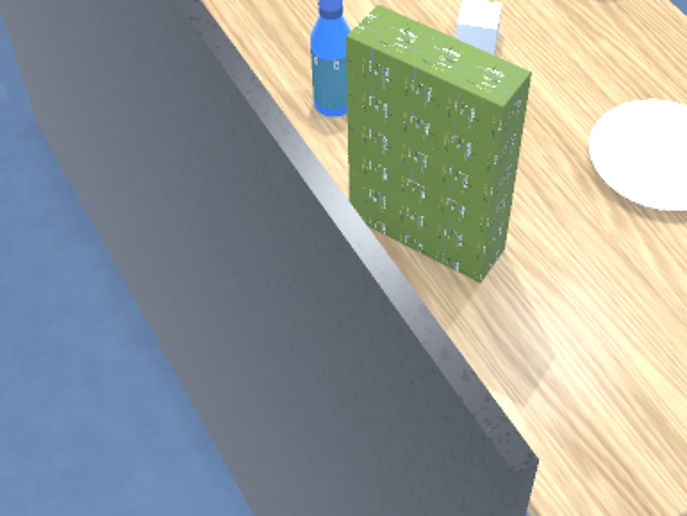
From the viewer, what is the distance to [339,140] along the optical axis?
144.5cm

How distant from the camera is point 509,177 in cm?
120.6

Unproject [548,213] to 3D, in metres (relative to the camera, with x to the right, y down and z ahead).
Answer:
(0.252, -0.055, 1.366)

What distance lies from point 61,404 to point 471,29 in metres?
1.096

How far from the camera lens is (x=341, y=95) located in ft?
4.728

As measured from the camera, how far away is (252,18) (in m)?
1.586

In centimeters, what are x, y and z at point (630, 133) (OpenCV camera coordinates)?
(37.6, -16.3, 143.9)

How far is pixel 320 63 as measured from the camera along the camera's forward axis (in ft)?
4.590

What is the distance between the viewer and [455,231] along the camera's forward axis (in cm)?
126.0

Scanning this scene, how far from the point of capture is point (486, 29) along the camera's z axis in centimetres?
149.3

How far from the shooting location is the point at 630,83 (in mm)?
1502

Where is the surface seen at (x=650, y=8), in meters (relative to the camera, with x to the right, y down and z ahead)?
(0.448, -0.365, 1.595)

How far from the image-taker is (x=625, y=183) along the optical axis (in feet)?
4.526
